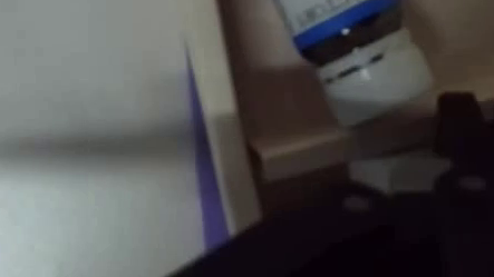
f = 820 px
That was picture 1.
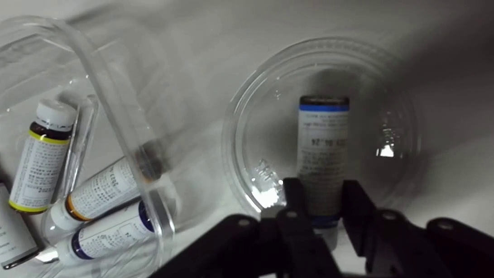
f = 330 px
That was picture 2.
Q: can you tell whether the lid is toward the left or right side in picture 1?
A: right
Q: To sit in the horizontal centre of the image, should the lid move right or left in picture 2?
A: right
